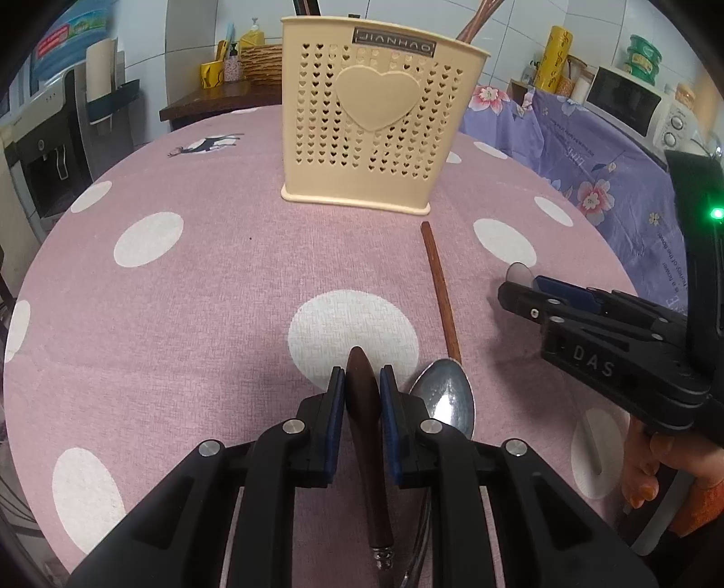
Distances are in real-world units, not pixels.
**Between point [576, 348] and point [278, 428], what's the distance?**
110 mm

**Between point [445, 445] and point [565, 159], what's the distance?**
1038 mm

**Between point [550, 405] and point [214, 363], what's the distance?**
200 mm

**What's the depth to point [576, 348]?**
83 mm

